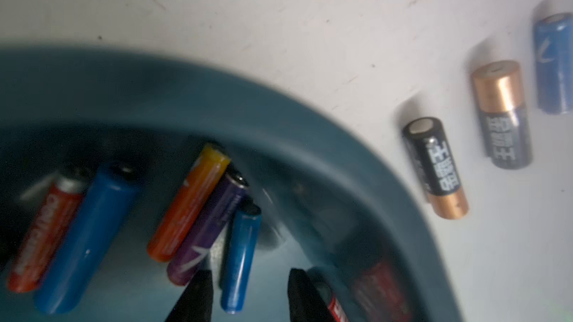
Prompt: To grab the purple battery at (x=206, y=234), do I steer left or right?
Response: Left

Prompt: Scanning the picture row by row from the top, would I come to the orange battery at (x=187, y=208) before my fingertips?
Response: Yes

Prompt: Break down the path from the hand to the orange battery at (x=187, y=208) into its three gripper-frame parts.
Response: Left by 23mm, then up by 32mm, then forward by 4mm

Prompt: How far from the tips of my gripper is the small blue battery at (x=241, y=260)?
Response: 9mm

